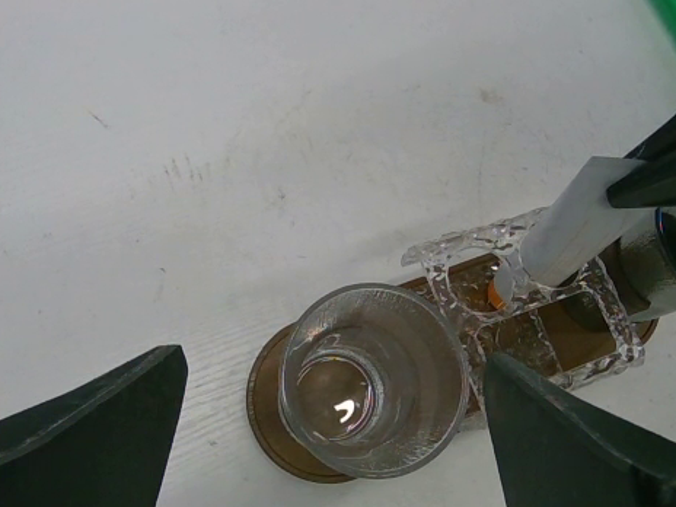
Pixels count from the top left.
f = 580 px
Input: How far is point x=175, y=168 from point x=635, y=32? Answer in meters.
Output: The distance is about 0.427 m.
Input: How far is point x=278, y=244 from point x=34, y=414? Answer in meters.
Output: The distance is about 0.299 m.
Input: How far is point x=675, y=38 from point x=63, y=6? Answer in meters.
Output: The distance is about 0.520 m.
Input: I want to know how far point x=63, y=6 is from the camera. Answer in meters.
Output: Roughly 0.422 m.
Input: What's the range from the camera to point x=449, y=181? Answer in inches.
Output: It's roughly 17.2 in from the lens.
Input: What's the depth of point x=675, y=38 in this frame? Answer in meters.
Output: Around 0.534 m.
